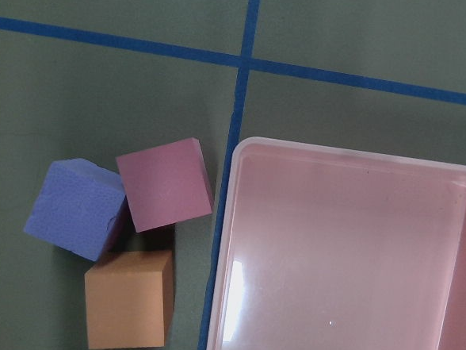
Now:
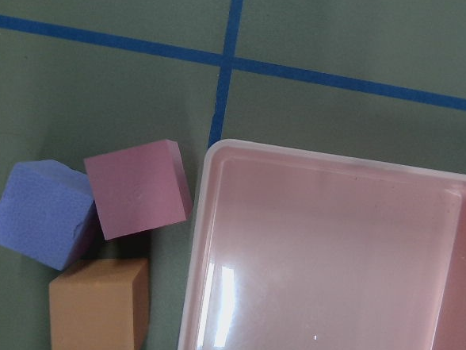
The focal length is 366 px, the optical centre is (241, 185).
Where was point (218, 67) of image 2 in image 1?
[236, 68]
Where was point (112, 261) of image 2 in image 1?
[139, 253]
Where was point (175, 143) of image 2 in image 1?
[198, 141]
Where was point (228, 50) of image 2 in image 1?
[246, 51]
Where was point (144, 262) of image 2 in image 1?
[169, 253]
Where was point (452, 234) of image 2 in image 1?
[460, 223]
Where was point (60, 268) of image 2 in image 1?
[95, 259]
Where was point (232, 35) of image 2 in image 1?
[249, 37]
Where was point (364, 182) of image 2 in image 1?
[375, 176]
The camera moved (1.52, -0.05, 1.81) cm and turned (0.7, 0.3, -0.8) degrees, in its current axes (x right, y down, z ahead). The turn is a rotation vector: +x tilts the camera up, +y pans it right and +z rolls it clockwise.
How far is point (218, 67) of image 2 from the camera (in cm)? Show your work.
Match in image 1: (236, 68)
Lens distortion: small
Corrected for the turn = (236, 68) rotated by (-0.7, -0.3, 0.8) degrees = (236, 73)
Disparity in x = 236 - 218 = 18 px
Pixels from centre = 236 - 241 = -5 px
Depth = (focal length * move right - pixels from centre * move ahead) / disparity = (366 * 1.52 - (-5) * 1.81) / 18 = (556.32 - (-9.05)) / 18 = 565.37 / 18 = 31.4 cm
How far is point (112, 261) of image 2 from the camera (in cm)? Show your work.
Match in image 1: (139, 253)
Lens distortion: small
Corrected for the turn = (139, 253) rotated by (-0.7, -0.3, 0.8) degrees = (136, 256)
Disparity in x = 136 - 112 = 24 px
Pixels from centre = 136 - 241 = -105 px
Depth = (focal length * move right - pixels from centre * move ahead) / disparity = (366 * 1.52 - (-105) * 1.81) / 24 = (556.32 - (-190.05)) / 24 = 746.37 / 24 = 31.1 cm
